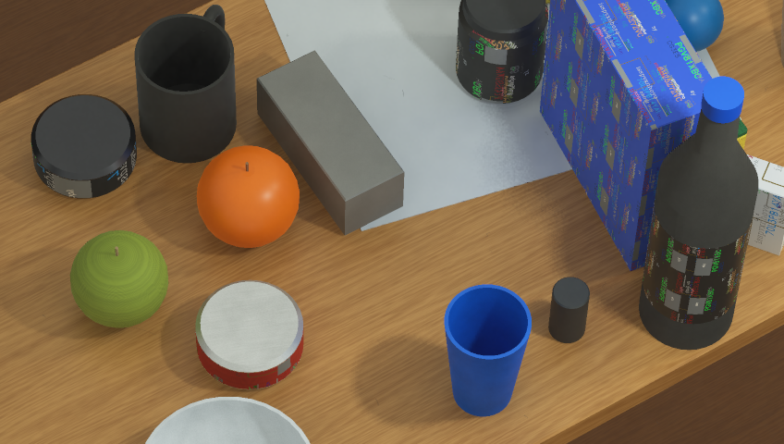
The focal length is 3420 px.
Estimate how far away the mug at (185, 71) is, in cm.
284.6
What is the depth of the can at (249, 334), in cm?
278.7
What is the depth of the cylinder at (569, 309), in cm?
266.0
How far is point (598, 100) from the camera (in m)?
2.69
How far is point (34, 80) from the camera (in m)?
3.62
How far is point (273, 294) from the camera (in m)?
2.71
